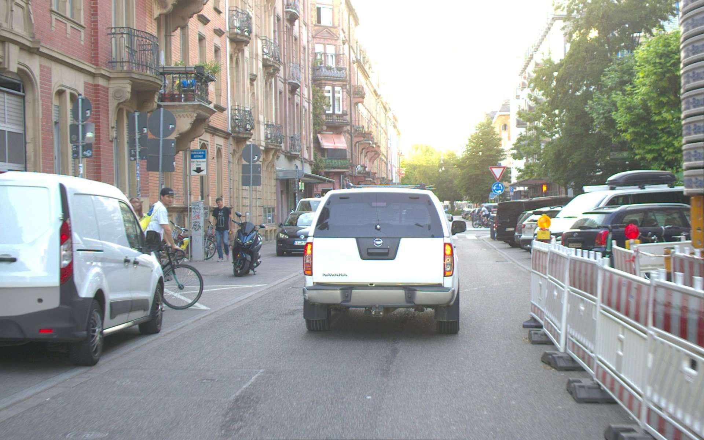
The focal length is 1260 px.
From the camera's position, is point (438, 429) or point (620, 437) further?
point (438, 429)

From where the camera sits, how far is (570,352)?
484 inches

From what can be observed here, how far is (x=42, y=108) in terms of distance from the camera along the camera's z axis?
23516mm

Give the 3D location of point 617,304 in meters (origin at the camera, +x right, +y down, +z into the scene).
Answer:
(2.01, 0.66, 9.44)

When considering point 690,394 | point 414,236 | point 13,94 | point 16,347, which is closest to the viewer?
point 690,394

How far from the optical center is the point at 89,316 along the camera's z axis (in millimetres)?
11329

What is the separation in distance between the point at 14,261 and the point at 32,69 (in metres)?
12.3

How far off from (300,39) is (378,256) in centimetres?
5125

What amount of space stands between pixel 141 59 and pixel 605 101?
34.8 m

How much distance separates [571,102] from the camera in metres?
61.0

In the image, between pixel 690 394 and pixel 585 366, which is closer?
pixel 690 394

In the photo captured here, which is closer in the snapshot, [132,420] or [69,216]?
[132,420]

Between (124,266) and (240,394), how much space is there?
10.1ft

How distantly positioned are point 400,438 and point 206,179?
3097 cm

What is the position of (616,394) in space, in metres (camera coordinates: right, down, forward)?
(1.97, 1.31, 9.26)

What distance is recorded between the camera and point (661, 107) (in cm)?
4817

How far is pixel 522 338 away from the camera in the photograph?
15009 mm

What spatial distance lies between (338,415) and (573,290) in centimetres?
382

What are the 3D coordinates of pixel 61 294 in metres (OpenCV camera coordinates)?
(-2.57, 0.70, 11.18)

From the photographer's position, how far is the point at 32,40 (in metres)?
22.3

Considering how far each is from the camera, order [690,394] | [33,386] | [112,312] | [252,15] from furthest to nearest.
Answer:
[252,15]
[112,312]
[33,386]
[690,394]

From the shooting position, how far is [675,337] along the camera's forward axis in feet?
24.1

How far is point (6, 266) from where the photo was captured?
11155 mm
